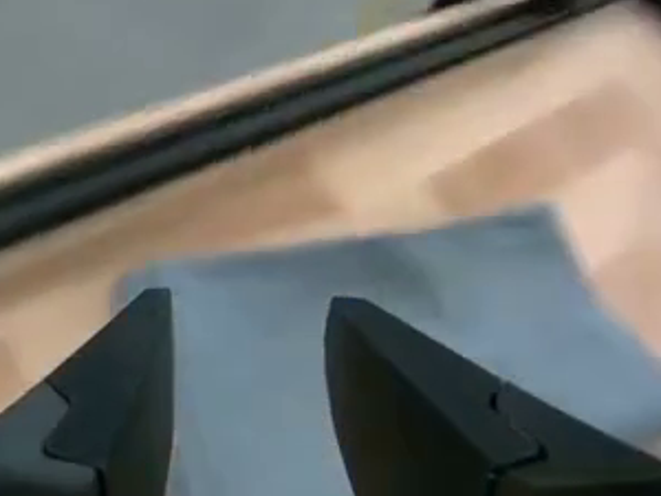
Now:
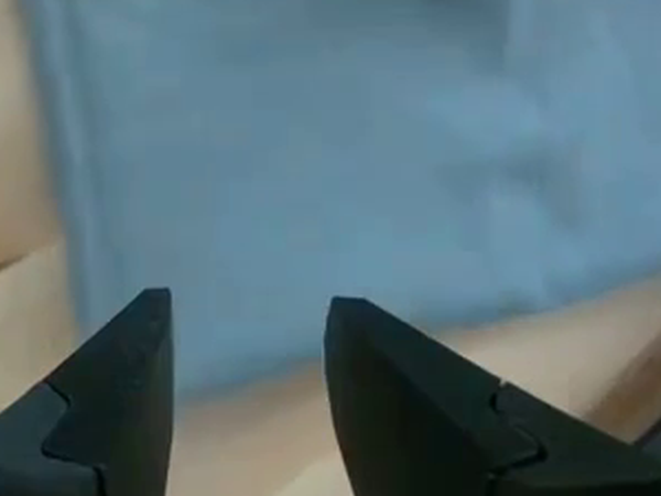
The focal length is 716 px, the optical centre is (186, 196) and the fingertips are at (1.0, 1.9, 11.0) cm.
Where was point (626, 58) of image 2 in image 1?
[528, 305]
